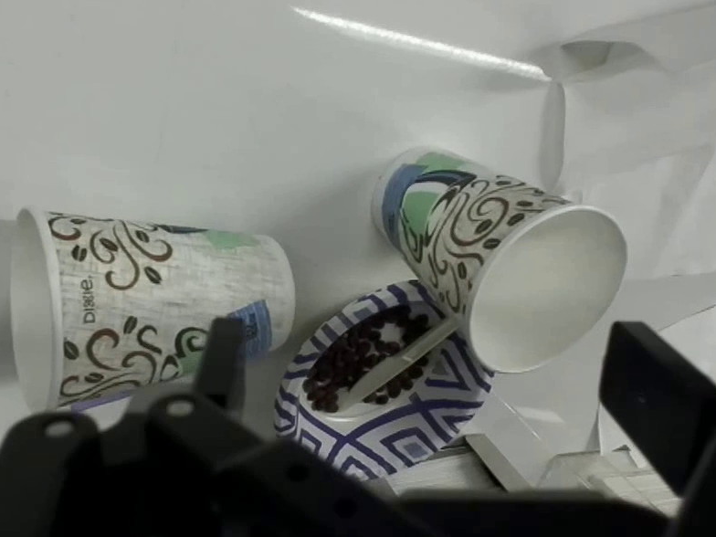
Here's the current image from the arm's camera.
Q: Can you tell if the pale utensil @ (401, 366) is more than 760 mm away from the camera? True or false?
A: False.
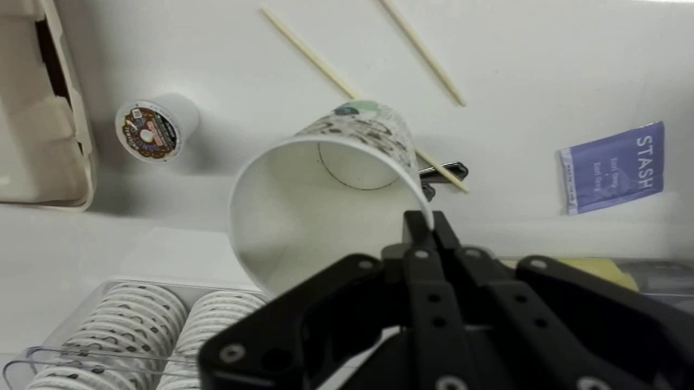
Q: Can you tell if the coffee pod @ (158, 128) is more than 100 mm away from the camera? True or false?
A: True.
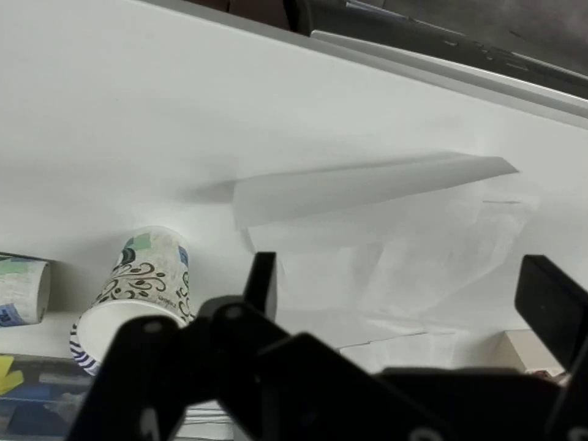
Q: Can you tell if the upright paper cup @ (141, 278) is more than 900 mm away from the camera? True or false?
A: False.
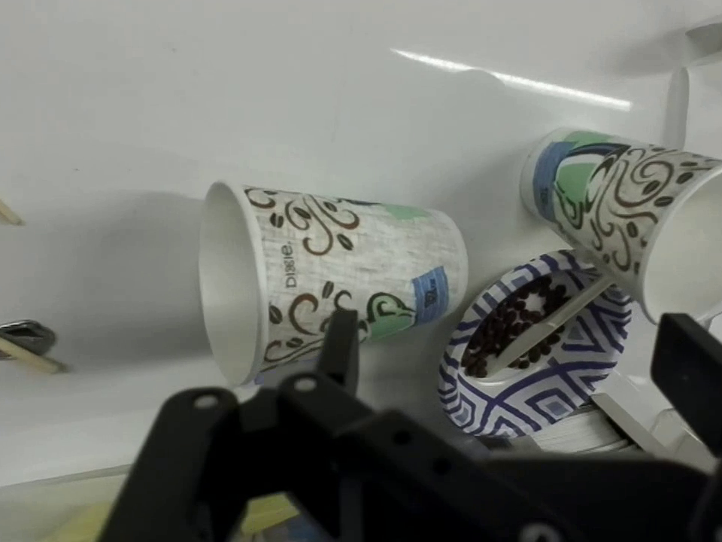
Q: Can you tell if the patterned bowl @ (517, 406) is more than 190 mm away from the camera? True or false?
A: True.
